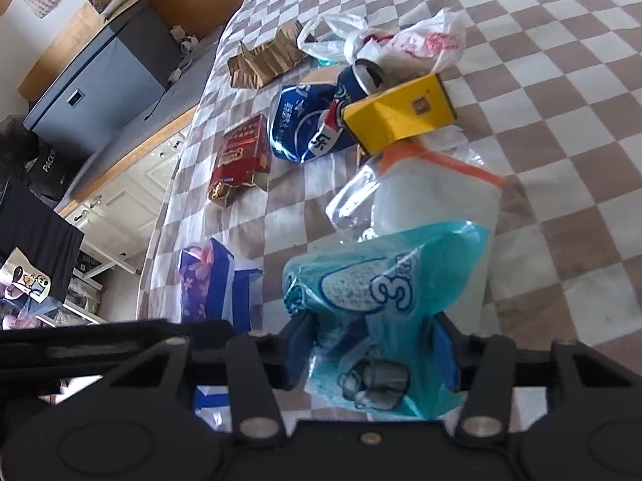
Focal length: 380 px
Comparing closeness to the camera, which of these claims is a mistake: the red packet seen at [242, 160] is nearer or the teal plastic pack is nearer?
the red packet is nearer

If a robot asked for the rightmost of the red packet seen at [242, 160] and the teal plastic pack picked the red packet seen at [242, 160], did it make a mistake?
yes

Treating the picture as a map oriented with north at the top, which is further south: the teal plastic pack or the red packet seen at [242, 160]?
the teal plastic pack

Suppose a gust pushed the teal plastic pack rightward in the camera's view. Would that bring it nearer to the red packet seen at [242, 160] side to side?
no

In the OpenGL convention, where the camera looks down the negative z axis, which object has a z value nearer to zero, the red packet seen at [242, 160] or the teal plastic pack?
the teal plastic pack

